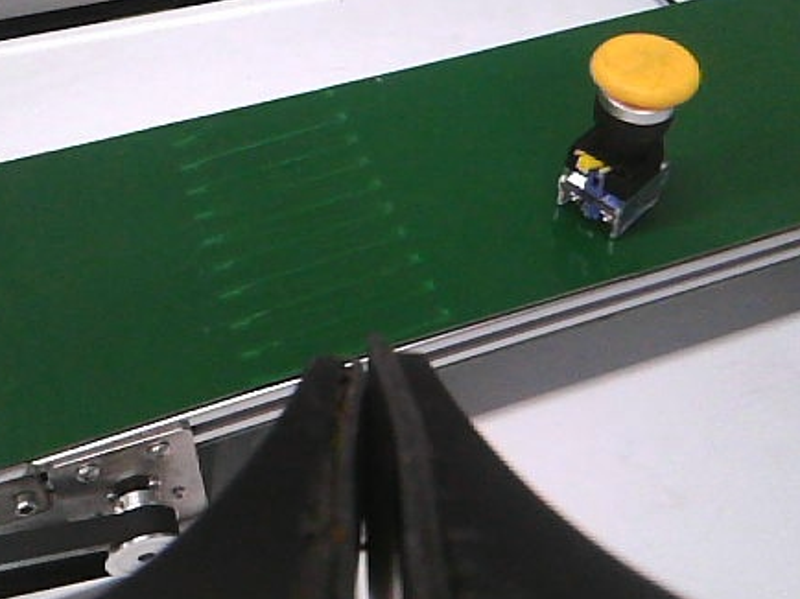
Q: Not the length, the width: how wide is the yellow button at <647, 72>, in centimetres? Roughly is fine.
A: about 4 centimetres
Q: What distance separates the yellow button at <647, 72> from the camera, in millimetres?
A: about 317 millimetres
